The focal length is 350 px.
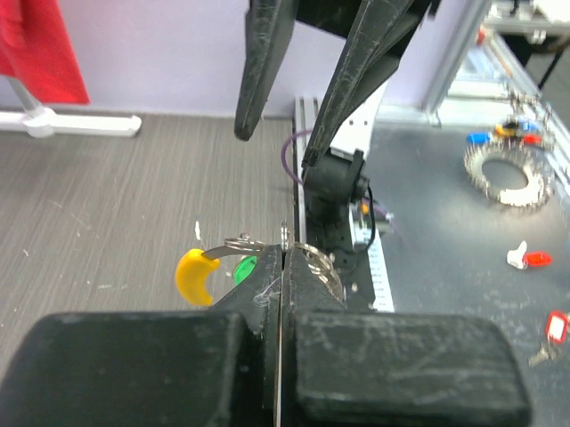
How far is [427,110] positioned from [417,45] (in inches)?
5.80

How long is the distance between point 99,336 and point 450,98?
90.2 cm

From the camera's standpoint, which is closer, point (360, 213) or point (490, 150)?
point (360, 213)

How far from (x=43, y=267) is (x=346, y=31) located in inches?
20.41

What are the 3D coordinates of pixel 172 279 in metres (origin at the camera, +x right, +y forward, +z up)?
(-0.159, 0.492, -0.092)

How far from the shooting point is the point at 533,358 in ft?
1.489

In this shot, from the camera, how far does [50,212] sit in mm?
545

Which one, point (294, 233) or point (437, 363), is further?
point (294, 233)

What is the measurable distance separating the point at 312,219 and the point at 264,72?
0.435m

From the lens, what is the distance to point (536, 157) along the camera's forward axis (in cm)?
68.8

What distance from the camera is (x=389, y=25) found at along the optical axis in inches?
4.51

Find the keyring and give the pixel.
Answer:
[238,242]

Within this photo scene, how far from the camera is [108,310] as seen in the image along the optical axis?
0.460 meters

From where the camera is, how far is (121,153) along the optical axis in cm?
63.0

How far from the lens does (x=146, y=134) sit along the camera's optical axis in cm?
66.3

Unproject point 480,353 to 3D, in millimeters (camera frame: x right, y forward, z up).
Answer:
(19, 33, -13)

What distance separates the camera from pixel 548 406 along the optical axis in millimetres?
422
